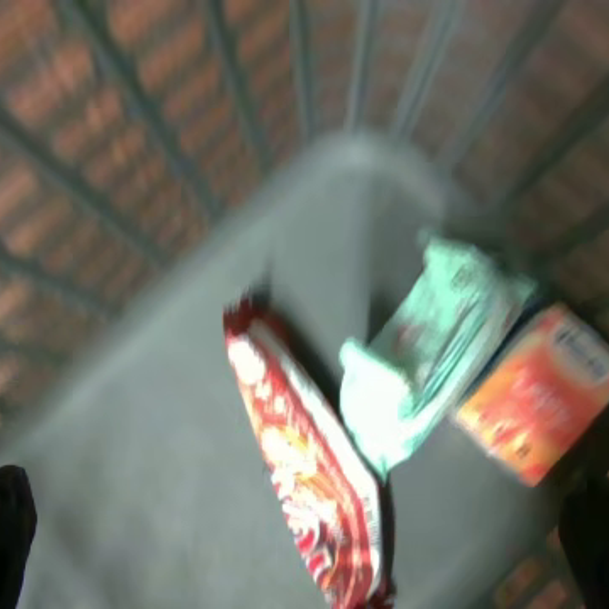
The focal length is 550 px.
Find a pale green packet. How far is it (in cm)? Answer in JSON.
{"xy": [411, 373], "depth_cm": 26.3}
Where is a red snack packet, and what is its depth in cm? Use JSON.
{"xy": [320, 476], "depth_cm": 26.9}
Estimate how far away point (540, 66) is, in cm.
19.7
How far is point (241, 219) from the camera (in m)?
0.30
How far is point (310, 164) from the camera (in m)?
0.31
